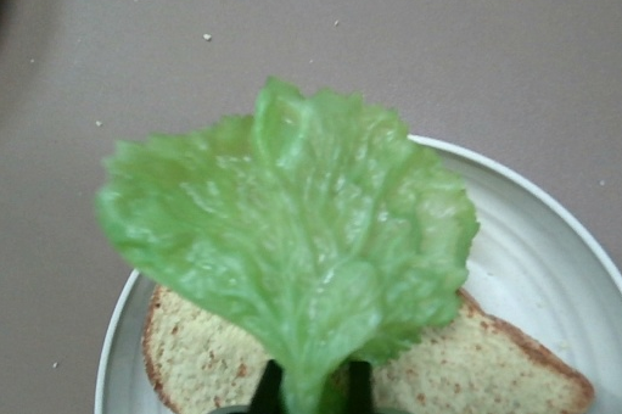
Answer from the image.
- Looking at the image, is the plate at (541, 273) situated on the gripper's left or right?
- Relative to the end effector, the plate at (541, 273) falls on the right.
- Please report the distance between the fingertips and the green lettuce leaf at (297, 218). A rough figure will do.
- The gap between the jaw tips and the green lettuce leaf at (297, 218) is about 7 centimeters.
